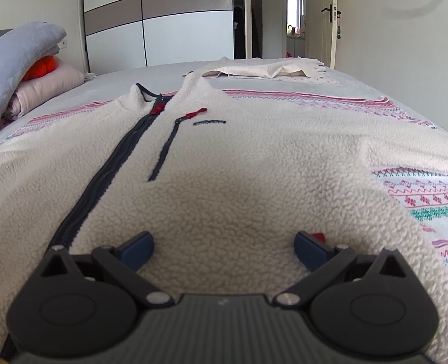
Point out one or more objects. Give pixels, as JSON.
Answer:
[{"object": "patterned cloth", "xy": [422, 198]}, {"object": "bed", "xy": [166, 72]}]

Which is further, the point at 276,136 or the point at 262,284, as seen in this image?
the point at 276,136

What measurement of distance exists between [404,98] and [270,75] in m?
1.050

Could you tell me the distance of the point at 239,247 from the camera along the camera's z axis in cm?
13.2

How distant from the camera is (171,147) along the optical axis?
0.249 m

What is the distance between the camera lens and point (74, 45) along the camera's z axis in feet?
5.136

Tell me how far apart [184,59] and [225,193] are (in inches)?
82.44

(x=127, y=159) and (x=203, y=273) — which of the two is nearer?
(x=203, y=273)

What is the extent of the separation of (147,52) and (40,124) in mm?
1727

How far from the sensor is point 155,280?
112mm

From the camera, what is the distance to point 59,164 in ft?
0.751

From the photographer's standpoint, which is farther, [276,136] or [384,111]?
[384,111]

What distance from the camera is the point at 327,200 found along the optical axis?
0.503ft

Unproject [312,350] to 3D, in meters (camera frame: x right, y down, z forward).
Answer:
(0.020, 0.038, 0.036)

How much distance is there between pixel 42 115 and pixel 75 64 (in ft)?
5.663

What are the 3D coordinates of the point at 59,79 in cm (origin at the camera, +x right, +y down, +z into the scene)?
(-90.4, -56.8, 87.5)

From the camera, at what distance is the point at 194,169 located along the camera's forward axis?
20.2 centimetres

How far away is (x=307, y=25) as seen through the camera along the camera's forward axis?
6.515 ft
